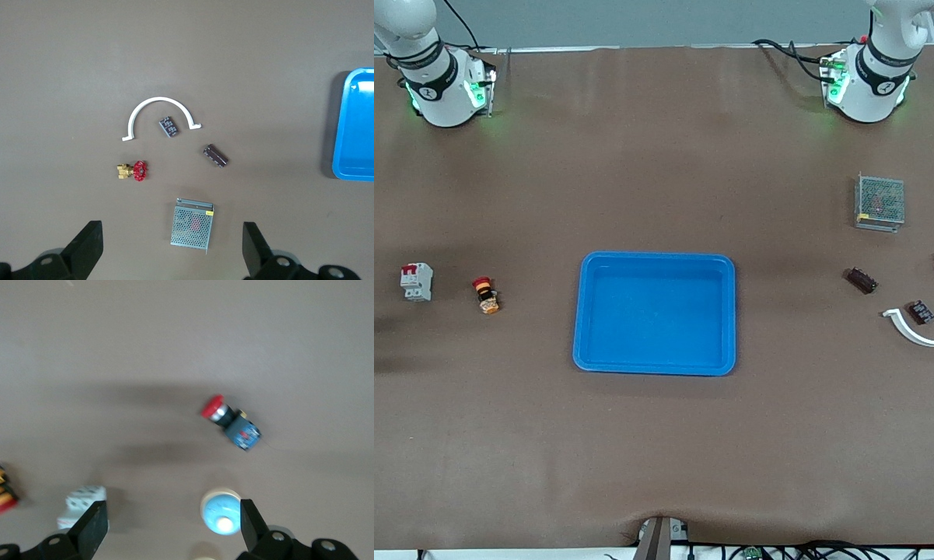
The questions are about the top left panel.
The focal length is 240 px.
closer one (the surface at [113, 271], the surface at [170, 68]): the surface at [170, 68]
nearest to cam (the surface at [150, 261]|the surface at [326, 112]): the surface at [326, 112]
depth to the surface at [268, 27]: 56.0cm
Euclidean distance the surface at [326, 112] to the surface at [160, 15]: 46.4cm
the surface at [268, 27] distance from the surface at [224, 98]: 19.0cm
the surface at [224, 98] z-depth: 59.1cm
